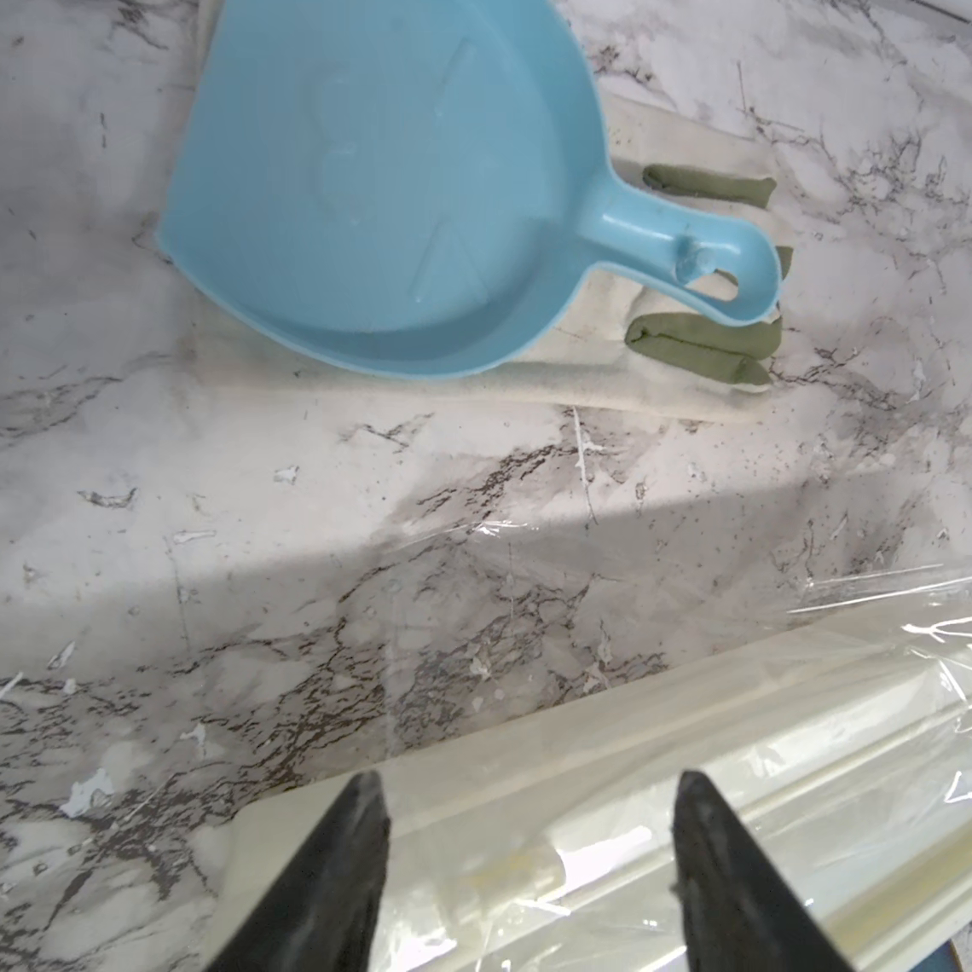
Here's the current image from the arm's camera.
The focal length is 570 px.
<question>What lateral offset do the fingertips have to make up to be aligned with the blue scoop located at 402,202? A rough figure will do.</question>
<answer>Left: 4 cm</answer>
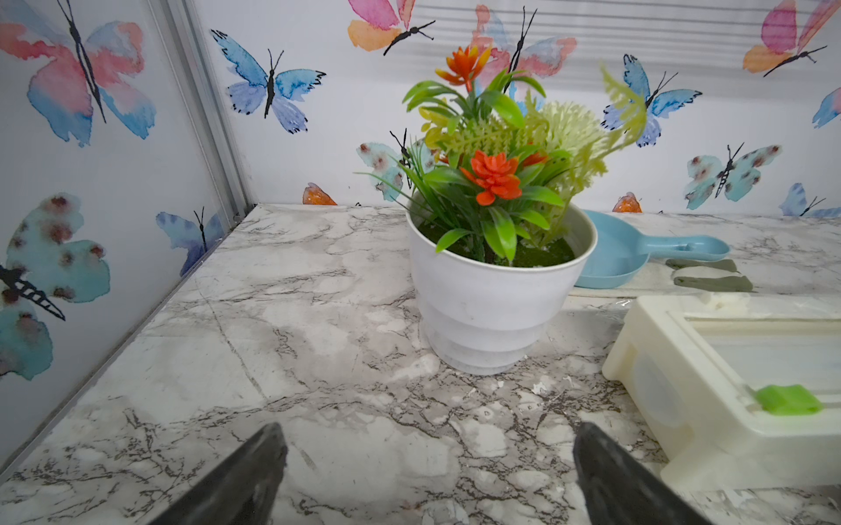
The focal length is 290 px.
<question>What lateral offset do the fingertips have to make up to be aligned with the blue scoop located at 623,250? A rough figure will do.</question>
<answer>Right: 25 cm</answer>
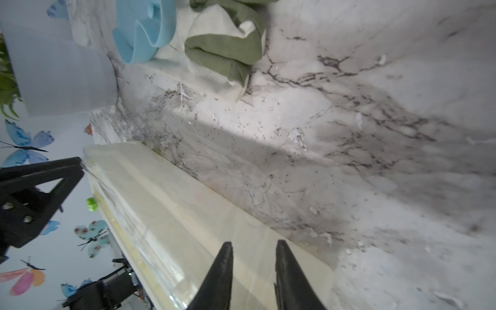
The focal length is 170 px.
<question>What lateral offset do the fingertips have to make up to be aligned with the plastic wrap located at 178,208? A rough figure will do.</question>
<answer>Left: 7 cm</answer>
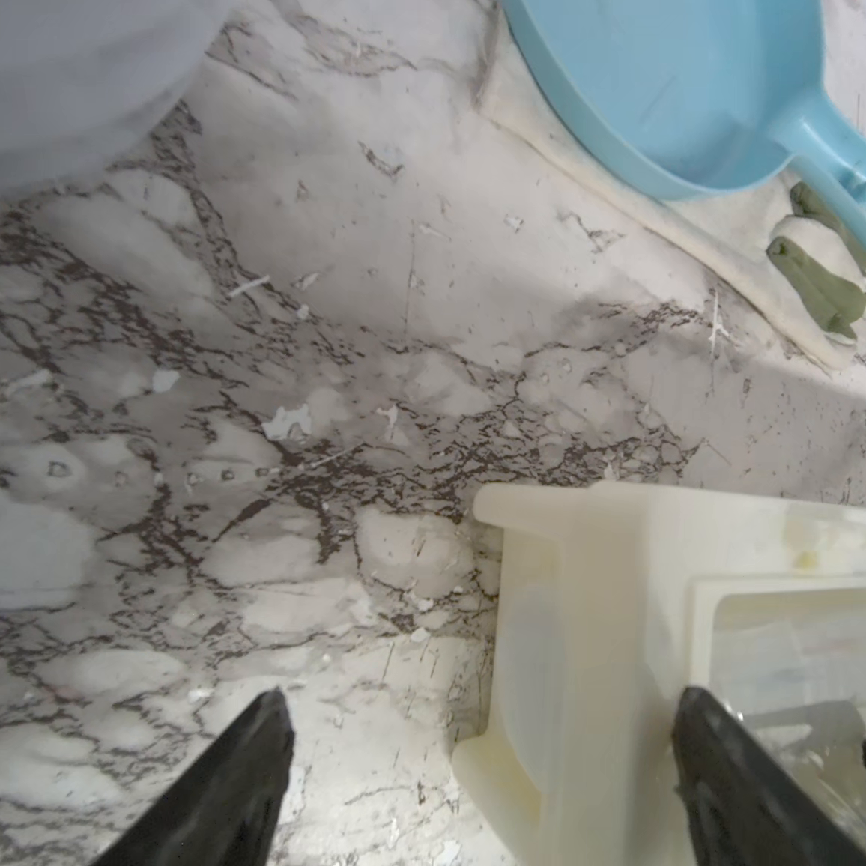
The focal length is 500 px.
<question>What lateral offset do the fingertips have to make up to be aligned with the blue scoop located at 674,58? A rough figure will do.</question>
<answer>Right: 8 cm</answer>
